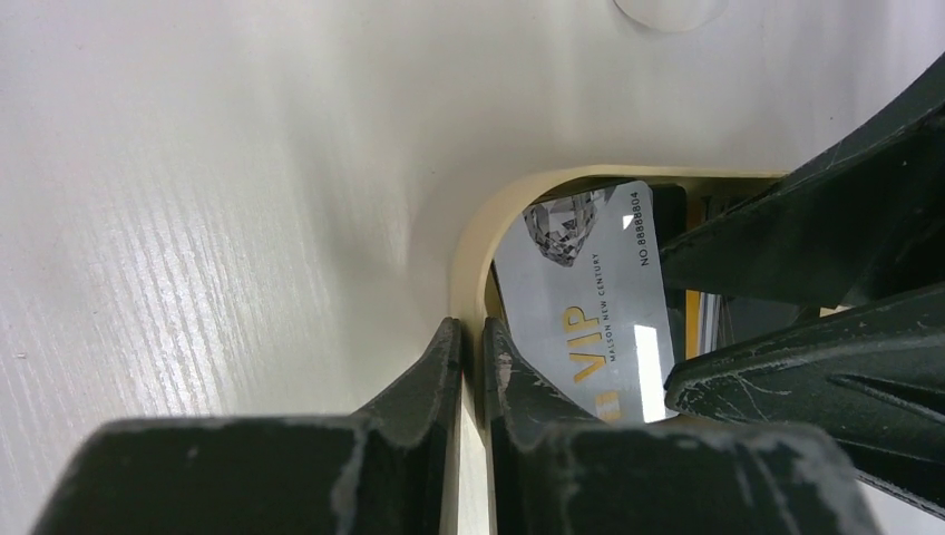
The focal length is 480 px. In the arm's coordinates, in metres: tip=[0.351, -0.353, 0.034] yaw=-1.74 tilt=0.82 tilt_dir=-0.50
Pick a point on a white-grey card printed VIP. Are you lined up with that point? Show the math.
White-grey card printed VIP: pixel (578, 275)
Going straight down, the gripper lands at: (453, 314)
Offset right in the image: about 0.031 m
Offset up in the image: about 0.016 m
Image right, in the arm's axes = (cos(yaw), sin(yaw)) = (cos(-1.74), sin(-1.74)) = (-0.168, -0.986)
Image up, in the arm's axes = (-sin(yaw), cos(yaw)) = (0.986, -0.168)
Move = offset right * image right + offset up * image up = 0.031 * (-0.168, -0.986) + 0.016 * (0.986, -0.168) = (0.011, -0.033) m
Target = tip + move = (0.351, -0.353) + (0.011, -0.033) = (0.362, -0.386) m
Distance to move = sqrt(0.011^2 + (-0.033)^2) = 0.035 m
Lined up (within 0.02 m)? 0.035 >= 0.02, so no
